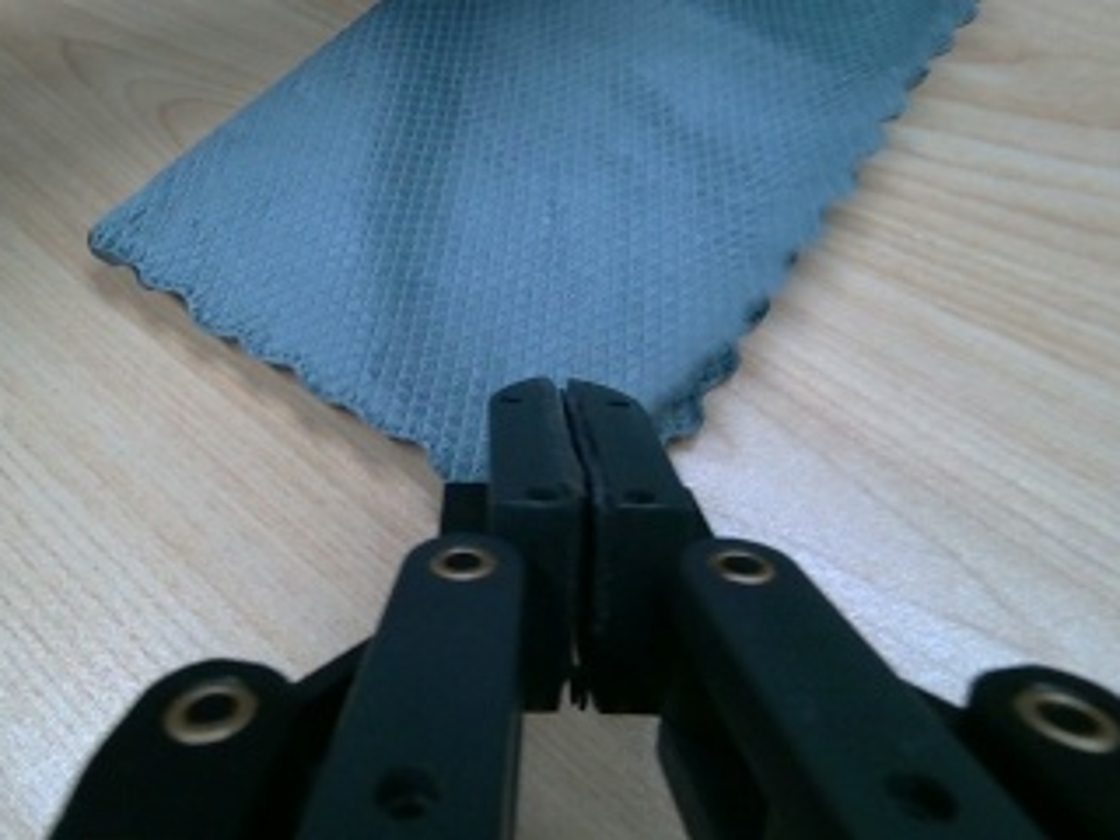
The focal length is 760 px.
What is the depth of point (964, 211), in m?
0.147
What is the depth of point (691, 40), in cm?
17.4
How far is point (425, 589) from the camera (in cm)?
6.8
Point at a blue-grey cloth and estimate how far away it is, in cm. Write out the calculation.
Pixel: (516, 201)
Endpoints: (92, 239), (810, 239)
Apparent size = 810 - 92 = 718 px
Actual size ~ 14.1 cm
Depth = focal length * actual size / apparent size = 760 * 14.1 / 718 = 14.9 cm
